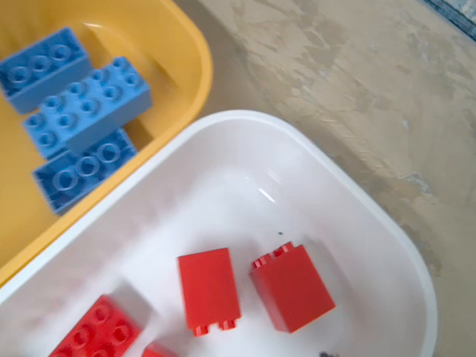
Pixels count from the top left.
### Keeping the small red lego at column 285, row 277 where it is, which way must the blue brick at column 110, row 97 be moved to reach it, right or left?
Right.

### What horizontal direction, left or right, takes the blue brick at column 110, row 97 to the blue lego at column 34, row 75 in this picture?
Left.

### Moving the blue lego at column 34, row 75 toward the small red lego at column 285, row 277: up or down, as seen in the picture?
Down.

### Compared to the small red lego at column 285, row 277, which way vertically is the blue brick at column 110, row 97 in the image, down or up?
Up.

